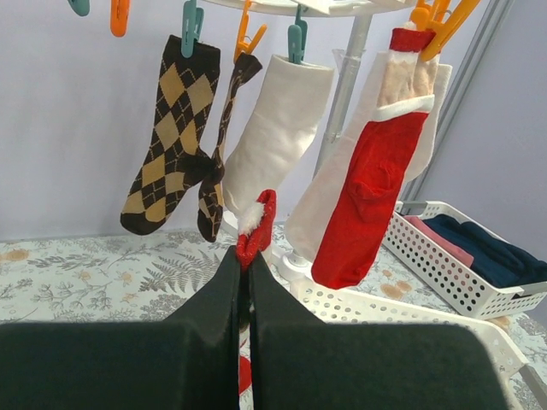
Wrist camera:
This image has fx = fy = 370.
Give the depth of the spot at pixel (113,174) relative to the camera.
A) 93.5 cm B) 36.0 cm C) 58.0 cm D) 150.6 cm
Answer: C) 58.0 cm
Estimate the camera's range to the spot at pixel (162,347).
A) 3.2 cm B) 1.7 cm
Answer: A) 3.2 cm
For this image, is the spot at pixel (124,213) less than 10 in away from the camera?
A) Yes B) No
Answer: B) No
